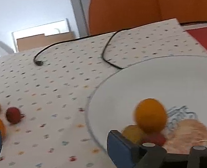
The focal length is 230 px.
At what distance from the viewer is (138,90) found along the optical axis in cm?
29.7

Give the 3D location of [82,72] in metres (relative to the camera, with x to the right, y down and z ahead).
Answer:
(-0.037, -0.020, 0.406)

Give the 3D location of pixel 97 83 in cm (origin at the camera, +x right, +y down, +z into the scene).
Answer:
(-0.8, -0.2, 35.9)

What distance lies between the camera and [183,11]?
701 mm

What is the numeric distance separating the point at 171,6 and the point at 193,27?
0.735ft

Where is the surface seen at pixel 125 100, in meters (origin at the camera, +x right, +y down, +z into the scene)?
(0.027, 0.020, 0.284)

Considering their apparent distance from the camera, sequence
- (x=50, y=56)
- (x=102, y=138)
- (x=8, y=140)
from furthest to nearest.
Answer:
(x=50, y=56) > (x=8, y=140) > (x=102, y=138)

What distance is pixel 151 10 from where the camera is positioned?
71.6 cm

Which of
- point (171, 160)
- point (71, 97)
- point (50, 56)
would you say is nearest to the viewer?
point (171, 160)

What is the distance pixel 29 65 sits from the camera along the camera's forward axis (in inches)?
18.92

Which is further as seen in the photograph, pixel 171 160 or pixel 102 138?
pixel 102 138

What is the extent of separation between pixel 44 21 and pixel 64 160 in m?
1.596

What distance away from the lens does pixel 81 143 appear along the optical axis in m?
0.255

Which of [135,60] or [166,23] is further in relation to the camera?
[166,23]

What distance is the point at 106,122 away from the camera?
0.794 ft

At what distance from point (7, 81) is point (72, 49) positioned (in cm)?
16.0

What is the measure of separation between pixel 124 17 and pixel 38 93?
426mm

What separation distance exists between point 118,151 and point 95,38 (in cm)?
46.1

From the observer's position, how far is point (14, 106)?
1.133 ft

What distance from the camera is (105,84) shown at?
11.33 inches

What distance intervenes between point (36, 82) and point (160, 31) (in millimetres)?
294

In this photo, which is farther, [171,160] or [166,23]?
[166,23]

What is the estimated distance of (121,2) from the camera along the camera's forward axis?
68.7 centimetres
